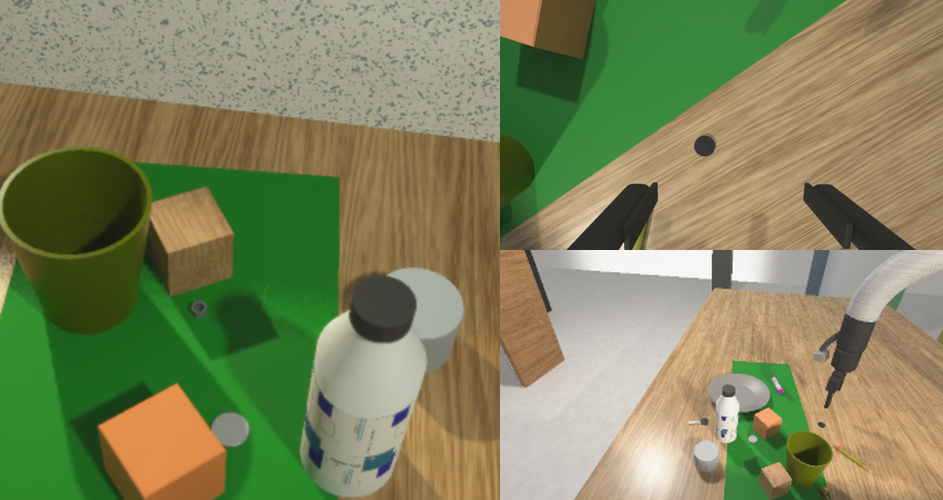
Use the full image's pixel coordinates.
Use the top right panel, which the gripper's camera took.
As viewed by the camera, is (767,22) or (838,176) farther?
(838,176)

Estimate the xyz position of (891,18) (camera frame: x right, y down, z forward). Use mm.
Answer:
(152, -96, 179)

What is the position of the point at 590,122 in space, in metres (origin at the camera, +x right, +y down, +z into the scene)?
(-0.116, -0.003, 0.177)

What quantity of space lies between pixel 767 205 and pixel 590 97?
0.637 feet

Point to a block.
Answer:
[548, 24]

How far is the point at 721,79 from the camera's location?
17.8cm

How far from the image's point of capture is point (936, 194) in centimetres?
21.2

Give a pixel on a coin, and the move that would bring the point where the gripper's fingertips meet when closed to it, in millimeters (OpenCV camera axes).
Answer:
(704, 146), offset (-21, -15, 82)

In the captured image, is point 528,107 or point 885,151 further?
point 885,151

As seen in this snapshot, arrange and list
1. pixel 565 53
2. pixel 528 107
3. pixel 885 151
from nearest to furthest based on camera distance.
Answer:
pixel 565 53, pixel 528 107, pixel 885 151

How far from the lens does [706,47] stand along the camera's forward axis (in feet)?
0.566

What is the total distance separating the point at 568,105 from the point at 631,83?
0.058 meters

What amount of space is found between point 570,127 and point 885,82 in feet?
0.954

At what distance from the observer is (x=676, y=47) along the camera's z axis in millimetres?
171

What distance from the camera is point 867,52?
0.182m

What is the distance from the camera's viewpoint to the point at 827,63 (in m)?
0.182

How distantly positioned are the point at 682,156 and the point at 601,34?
124mm

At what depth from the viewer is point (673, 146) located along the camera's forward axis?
0.186m

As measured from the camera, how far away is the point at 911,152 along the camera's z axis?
0.202m
